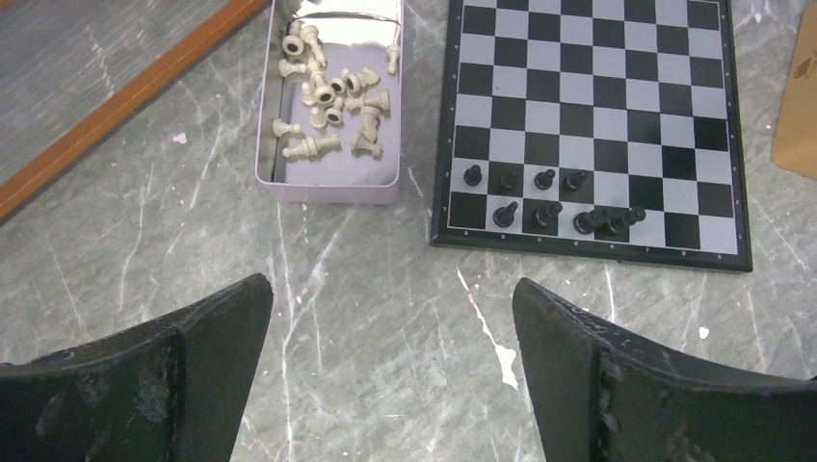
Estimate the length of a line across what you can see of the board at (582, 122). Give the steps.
Real size: about 27.8 cm
Edges: (441, 111), (739, 136)
Apparent size = sqrt((739 - 441)^2 + (136 - 111)^2) = 299 px
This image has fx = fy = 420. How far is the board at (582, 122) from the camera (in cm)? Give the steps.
Distance from the camera = focal length * real size / apparent size = 420 * 27.8 / 299 = 39.1 cm
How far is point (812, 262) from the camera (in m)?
0.376
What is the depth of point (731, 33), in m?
0.405
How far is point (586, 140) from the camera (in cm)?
37.6
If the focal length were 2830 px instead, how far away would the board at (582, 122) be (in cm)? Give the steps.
Distance from the camera = focal length * real size / apparent size = 2830 * 27.8 / 299 = 263.1 cm
